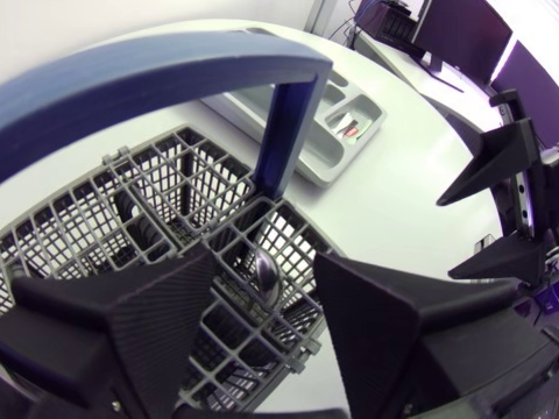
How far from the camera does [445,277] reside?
0.32 meters

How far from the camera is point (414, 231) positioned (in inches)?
13.78

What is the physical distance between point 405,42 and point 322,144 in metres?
1.19

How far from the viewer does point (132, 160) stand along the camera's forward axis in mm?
140

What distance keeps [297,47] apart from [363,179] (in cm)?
32.5

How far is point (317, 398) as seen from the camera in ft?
0.64

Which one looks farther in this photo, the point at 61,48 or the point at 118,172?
the point at 61,48

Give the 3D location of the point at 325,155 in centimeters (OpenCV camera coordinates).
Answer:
(6.6, -7.6, 36.6)

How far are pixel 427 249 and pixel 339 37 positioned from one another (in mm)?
1327

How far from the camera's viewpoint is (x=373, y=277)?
2.60 inches

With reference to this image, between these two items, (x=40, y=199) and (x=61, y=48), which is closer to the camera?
(x=40, y=199)

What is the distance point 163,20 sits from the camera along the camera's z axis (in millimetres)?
532

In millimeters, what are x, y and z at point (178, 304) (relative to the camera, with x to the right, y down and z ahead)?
(-29, 29, 71)

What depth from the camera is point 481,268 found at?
140 mm

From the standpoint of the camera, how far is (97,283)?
0.163ft

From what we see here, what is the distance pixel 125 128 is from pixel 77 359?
0.35 m

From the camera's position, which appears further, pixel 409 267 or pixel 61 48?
pixel 61 48

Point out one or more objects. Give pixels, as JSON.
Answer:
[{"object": "grey mesh basket", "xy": [76, 233]}, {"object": "spoon", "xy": [264, 281]}]
